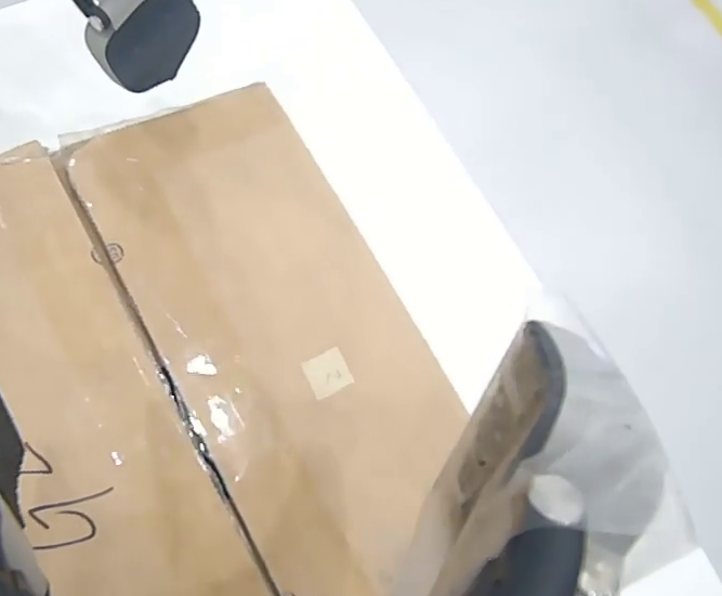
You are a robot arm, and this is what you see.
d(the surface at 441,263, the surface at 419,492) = 26.8 centimetres
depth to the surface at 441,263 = 46.9 centimetres
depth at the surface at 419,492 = 23.1 centimetres
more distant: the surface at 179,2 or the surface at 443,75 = The surface at 443,75
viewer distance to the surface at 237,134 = 26.5 centimetres
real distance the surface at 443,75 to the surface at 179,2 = 130.4 centimetres
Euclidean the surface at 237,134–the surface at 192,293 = 9.2 centimetres
